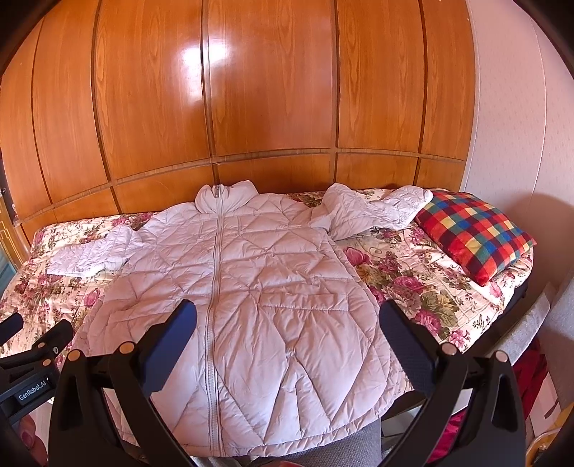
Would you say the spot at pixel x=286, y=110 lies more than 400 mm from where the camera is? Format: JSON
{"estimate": true}
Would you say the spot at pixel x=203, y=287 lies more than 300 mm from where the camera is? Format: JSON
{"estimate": true}
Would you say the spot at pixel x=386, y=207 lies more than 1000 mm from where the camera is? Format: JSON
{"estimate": false}
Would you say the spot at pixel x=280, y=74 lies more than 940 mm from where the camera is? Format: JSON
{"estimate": false}
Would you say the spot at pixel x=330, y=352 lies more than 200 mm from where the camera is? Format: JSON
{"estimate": true}
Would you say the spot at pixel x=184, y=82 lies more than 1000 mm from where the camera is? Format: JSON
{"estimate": false}
